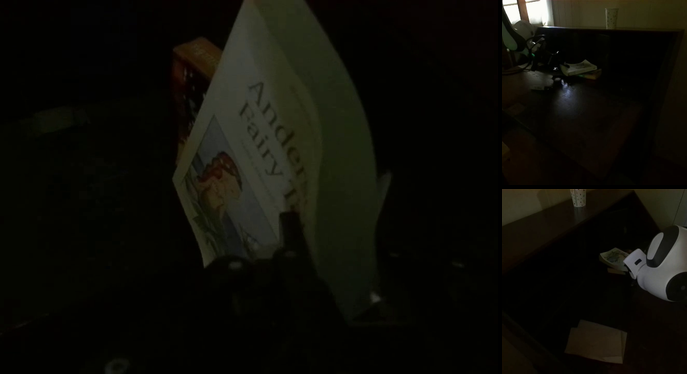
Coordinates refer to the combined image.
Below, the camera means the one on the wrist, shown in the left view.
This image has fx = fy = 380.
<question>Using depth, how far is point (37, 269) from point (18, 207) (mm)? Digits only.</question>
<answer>50</answer>
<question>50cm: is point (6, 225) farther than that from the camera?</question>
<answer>no</answer>
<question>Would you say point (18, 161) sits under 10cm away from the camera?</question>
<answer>no</answer>
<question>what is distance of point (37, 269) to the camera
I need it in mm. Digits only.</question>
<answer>295</answer>
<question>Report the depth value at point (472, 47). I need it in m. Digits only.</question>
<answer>0.133</answer>
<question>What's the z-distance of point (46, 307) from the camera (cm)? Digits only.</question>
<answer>29.4</answer>
